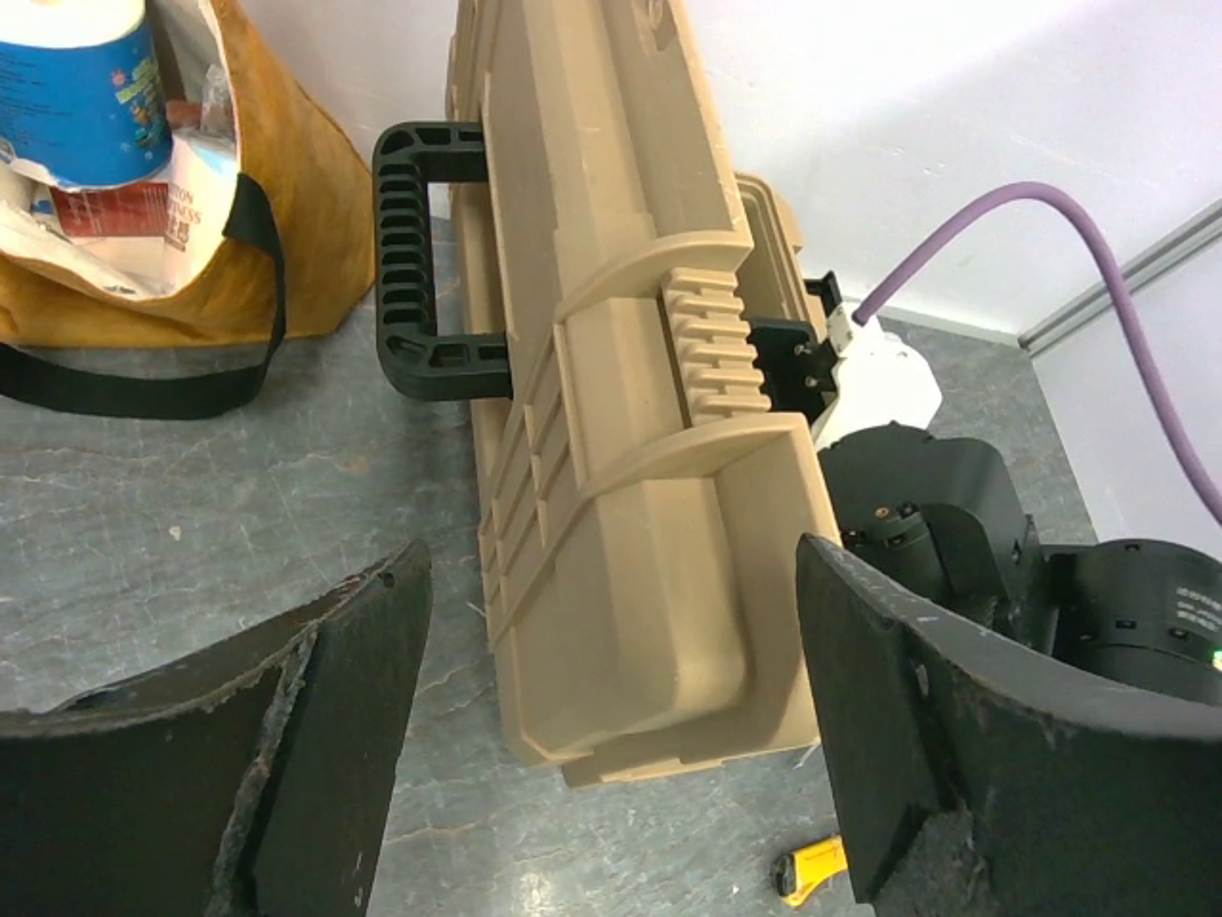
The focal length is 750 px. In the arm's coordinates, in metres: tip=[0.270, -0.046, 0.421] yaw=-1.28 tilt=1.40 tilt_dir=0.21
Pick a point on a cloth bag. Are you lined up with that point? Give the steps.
Cloth bag: pixel (294, 182)
Where the gripper would land, going straight down: (377, 784)
Gap right in the image ≈ -0.111 m
Gap up in the image ≈ 0.290 m
Image right, in the arm's axes = (cos(yaw), sin(yaw)) = (cos(-1.28), sin(-1.28)) = (0.287, -0.958)
Image up, in the arm's axes = (-sin(yaw), cos(yaw)) = (0.958, 0.287)
Move = gap right × image right + gap up × image up = -0.111 × (0.287, -0.958) + 0.290 × (0.958, 0.287) = (0.246, 0.190) m
Goal = tip + move = (0.270, -0.046) + (0.246, 0.190) = (0.516, 0.144) m
Length of the move = √(0.246² + 0.190²) = 0.311 m
Lined up (within 0.02 m)? 0.311 ≥ 0.02, so no
